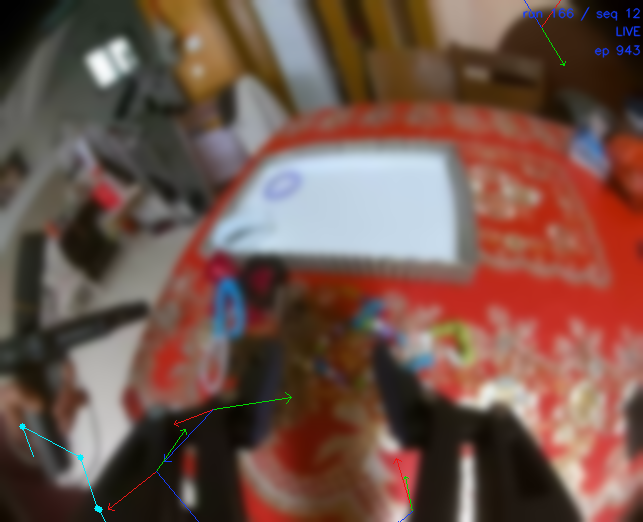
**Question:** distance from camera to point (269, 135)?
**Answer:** 80.9 cm

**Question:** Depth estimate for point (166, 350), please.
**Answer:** 27.5 cm

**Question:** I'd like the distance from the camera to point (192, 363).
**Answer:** 25.3 cm

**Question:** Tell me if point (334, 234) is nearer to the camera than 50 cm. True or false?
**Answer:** True

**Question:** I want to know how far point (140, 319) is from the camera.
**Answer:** 19.2 cm

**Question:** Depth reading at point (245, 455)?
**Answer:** 18.3 cm

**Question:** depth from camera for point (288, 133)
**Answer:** 53.2 cm

